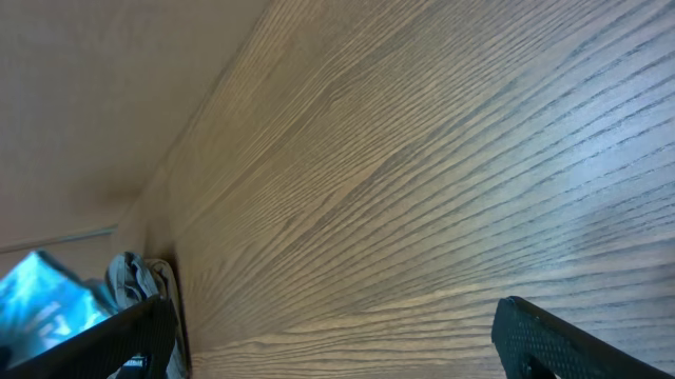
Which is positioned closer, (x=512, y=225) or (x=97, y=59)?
(x=512, y=225)

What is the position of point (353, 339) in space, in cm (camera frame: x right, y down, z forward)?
(1.9, 15.1, 34.1)

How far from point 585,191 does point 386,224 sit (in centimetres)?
15.1

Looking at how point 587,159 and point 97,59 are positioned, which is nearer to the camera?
point 587,159

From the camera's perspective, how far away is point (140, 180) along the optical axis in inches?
28.93

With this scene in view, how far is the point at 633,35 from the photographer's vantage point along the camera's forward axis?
189mm

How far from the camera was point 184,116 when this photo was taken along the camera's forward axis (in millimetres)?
579

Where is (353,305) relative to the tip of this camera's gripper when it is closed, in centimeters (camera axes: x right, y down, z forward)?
(1.9, 8.2, 24.5)

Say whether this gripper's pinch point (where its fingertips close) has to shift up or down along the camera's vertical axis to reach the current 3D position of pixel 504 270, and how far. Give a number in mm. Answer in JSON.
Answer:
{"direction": "down", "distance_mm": 23}

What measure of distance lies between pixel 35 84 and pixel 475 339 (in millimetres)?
548

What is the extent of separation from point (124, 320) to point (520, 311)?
92mm

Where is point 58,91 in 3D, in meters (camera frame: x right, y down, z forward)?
(-0.351, -0.124, 0.431)

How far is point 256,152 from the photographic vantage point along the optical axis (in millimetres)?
451

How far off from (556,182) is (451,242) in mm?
84

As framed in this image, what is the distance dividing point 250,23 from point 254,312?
1.258 feet

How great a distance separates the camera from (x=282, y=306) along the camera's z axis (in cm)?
42.1

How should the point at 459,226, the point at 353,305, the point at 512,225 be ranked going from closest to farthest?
the point at 512,225, the point at 459,226, the point at 353,305

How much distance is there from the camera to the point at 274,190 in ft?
1.396

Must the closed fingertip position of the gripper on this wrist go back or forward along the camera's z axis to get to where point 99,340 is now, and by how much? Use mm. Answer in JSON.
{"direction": "back", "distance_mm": 29}

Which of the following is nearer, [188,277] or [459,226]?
[459,226]

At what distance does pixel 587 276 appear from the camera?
0.677 feet

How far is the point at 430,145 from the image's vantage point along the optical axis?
27.7 cm

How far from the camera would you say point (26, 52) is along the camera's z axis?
368 mm

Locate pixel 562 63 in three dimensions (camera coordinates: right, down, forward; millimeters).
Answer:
(143, -78, 212)

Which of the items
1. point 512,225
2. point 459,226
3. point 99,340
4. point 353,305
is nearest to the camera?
point 99,340

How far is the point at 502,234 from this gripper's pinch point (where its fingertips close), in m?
0.188

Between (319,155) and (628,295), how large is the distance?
0.272 meters
